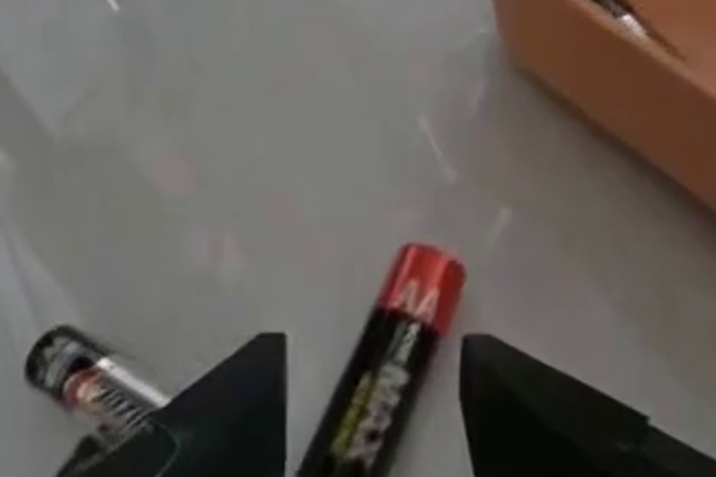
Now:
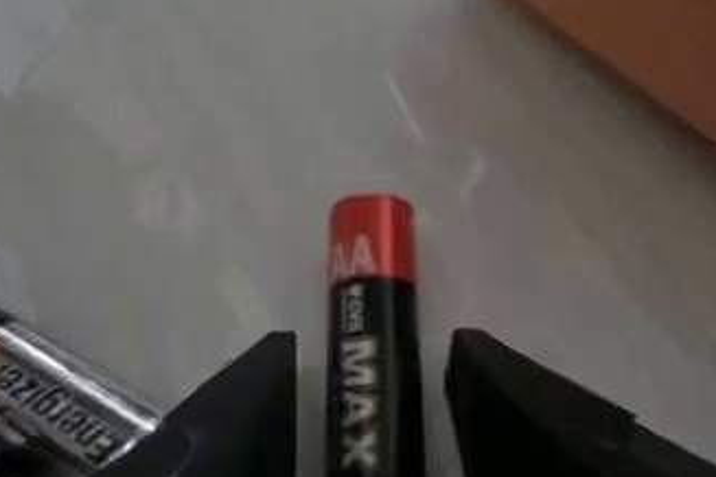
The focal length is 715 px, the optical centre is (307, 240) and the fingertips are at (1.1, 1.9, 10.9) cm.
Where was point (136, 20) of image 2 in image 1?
[185, 77]
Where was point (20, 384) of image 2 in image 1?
[123, 405]
